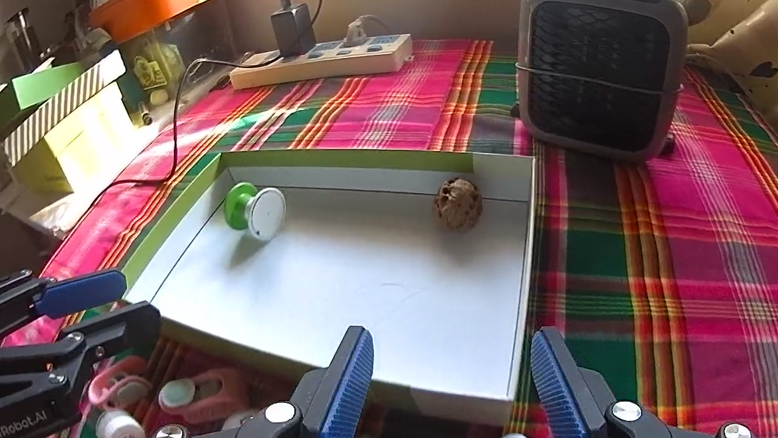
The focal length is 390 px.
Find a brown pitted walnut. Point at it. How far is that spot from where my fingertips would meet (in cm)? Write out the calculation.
Where the fingertips would meet: at (451, 345), depth ≈ 12.9 cm
Brown pitted walnut: at (457, 202), depth ≈ 21.9 cm
Ahead = object depth - fingertip depth = 21.9 - 12.9 = 9.0 cm
Right of the fingertips ≈ 0.4 cm
Down from the fingertips ≈ -5.6 cm
Straight-line distance = sqrt(ahead^2 + right^2 + down^2) = sqrt(9.0^2 + 0.4^2 + (-5.6)^2) = 10.6 cm
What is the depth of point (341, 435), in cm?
8.2
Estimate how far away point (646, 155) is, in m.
0.255
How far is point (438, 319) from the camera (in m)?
0.196
